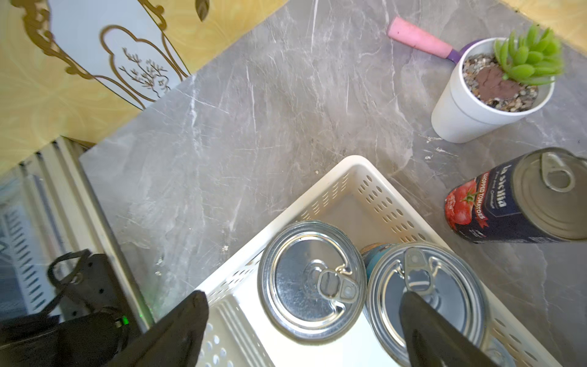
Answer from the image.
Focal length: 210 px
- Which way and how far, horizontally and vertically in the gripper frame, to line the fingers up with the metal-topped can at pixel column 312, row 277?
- 0.010 m right, 0.048 m down
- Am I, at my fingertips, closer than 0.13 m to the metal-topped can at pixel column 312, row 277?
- yes
